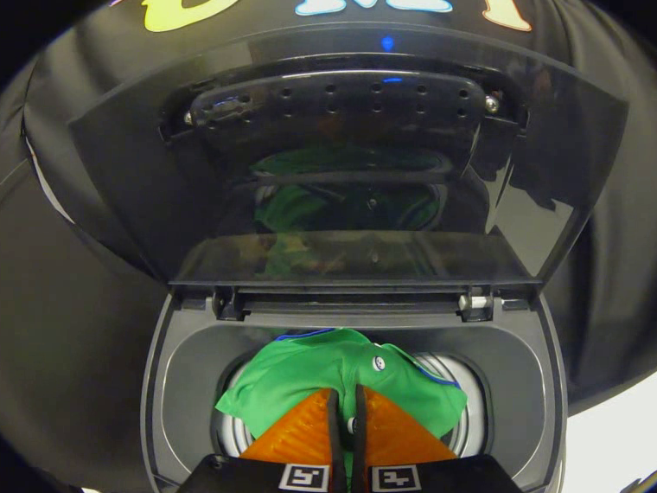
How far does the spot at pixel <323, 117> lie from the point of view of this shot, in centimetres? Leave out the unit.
13.0
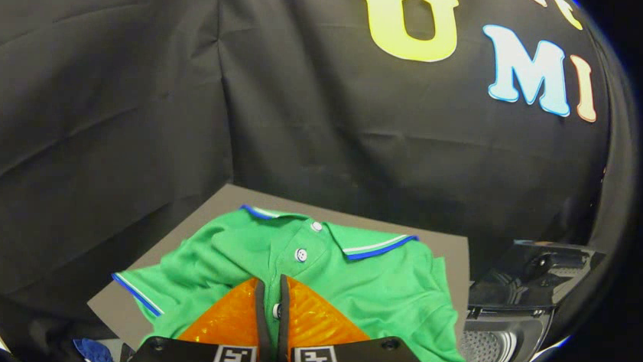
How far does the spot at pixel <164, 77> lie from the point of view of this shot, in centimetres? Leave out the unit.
55.8
